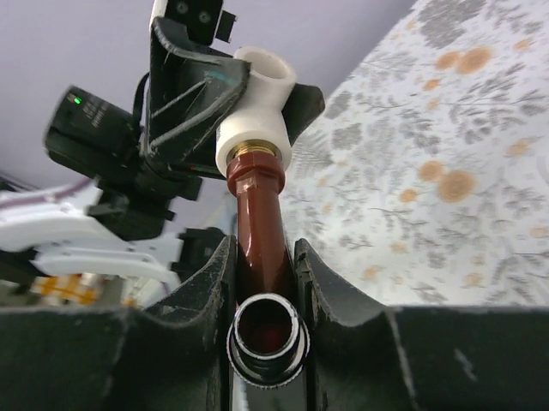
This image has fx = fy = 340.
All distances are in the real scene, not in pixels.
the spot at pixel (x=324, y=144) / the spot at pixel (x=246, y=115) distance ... 44.3 centimetres
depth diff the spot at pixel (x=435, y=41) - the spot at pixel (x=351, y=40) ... -15.4 centimetres
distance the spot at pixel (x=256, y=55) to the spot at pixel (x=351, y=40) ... 54.9 centimetres
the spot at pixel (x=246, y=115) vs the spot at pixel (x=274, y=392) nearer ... the spot at pixel (x=246, y=115)
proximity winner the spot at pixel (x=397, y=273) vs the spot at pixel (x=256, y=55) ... the spot at pixel (x=256, y=55)
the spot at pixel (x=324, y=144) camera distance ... 59.1 centimetres
